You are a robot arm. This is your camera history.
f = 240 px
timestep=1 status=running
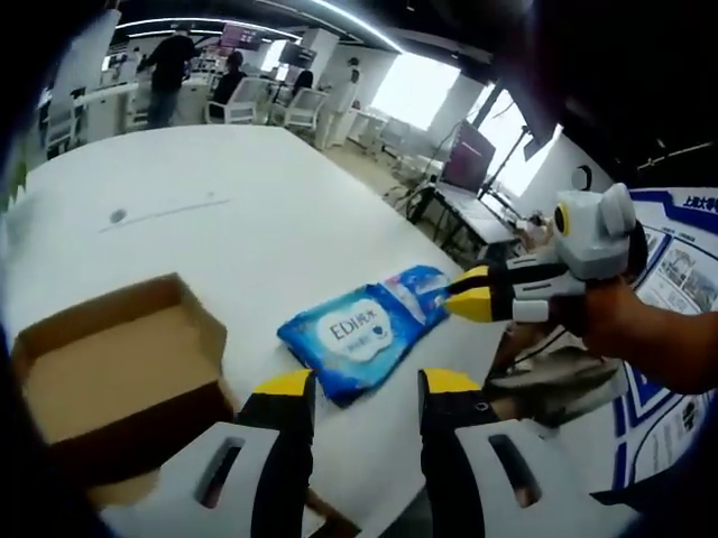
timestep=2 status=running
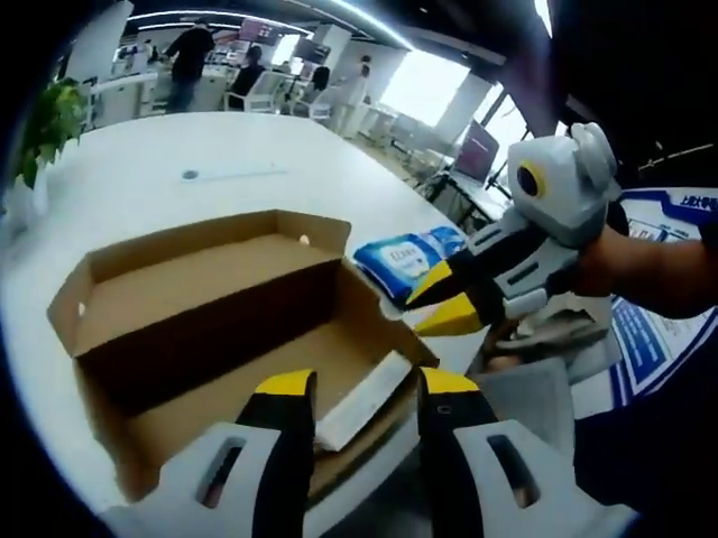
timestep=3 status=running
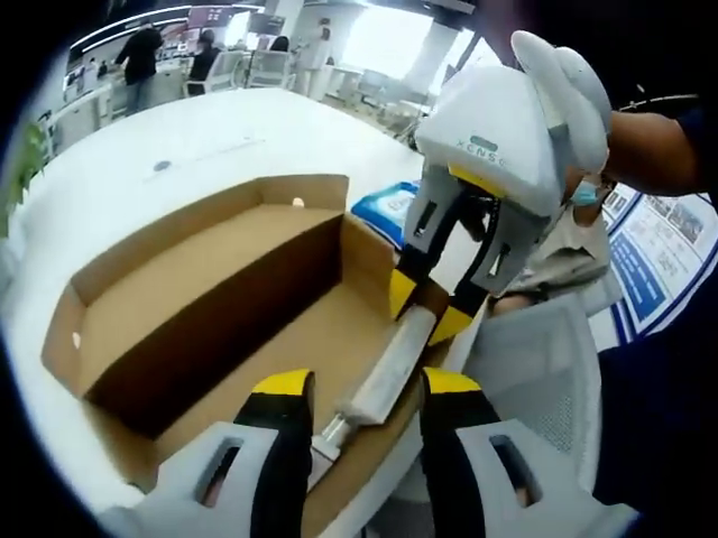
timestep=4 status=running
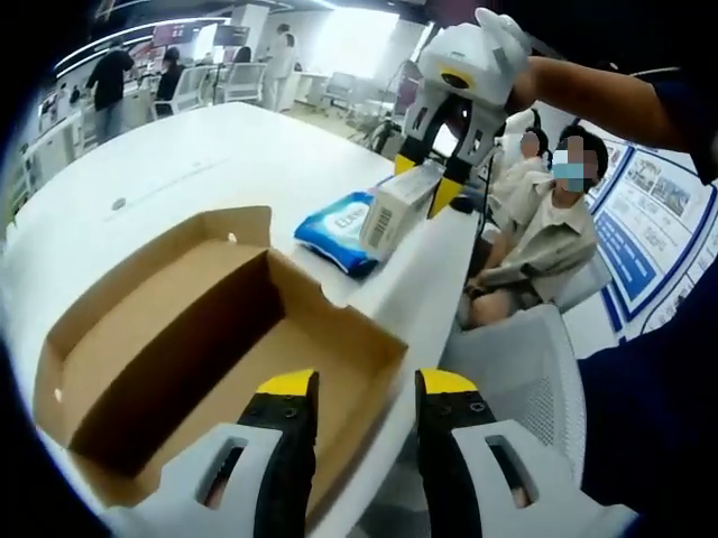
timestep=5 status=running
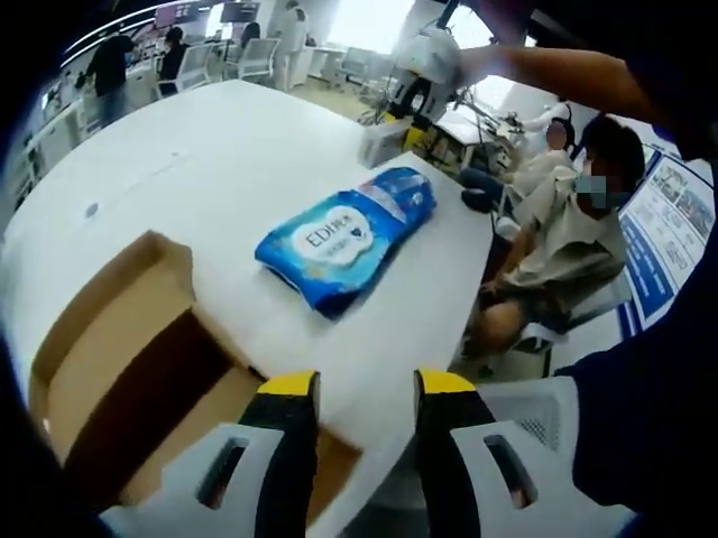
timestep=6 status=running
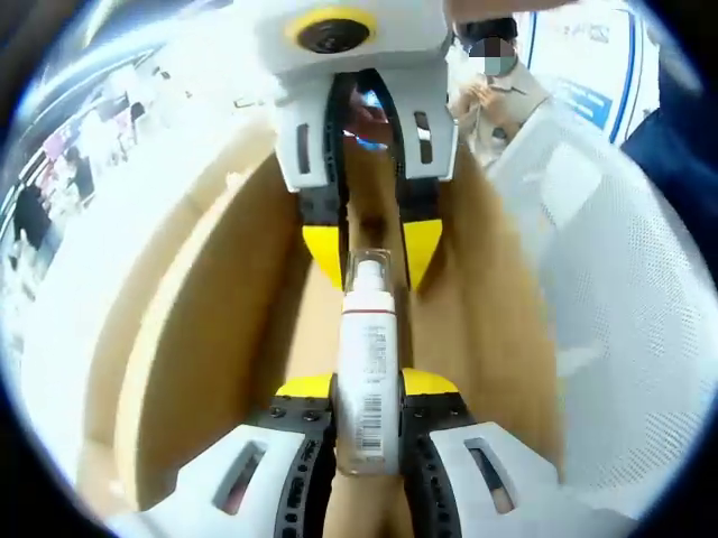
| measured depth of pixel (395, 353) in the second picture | 22.7 centimeters |
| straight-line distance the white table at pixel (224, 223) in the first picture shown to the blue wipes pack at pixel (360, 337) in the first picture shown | 30.4 centimeters |
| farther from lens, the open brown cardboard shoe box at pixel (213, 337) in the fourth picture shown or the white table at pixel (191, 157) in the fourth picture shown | The white table |
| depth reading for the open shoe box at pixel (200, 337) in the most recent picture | 9.2 centimeters |
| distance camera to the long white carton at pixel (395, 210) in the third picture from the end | 16.8 centimeters |
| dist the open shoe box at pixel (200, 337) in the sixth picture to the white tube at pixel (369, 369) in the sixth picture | 8.4 centimeters |
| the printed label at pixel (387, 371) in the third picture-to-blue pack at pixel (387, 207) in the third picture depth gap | 19.1 centimeters |
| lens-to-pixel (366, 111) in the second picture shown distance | 350.7 centimeters |
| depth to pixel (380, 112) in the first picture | 404.8 centimeters |
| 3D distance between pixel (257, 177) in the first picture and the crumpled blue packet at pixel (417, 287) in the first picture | 45.7 centimeters |
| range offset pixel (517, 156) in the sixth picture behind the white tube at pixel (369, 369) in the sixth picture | 14.3 centimeters |
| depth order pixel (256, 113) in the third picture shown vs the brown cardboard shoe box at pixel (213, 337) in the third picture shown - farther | Pixel (256, 113) in the third picture shown |
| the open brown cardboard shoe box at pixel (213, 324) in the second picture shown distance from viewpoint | 16.7 centimeters |
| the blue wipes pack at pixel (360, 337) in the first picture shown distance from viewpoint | 27.7 centimeters |
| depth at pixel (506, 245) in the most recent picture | 11.2 centimeters |
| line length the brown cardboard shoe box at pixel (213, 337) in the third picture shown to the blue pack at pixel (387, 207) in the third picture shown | 29.6 centimeters |
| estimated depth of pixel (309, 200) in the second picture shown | 47.7 centimeters |
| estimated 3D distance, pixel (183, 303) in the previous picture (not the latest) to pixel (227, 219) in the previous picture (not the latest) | 18.9 centimeters |
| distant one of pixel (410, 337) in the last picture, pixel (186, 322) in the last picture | Pixel (410, 337) in the last picture |
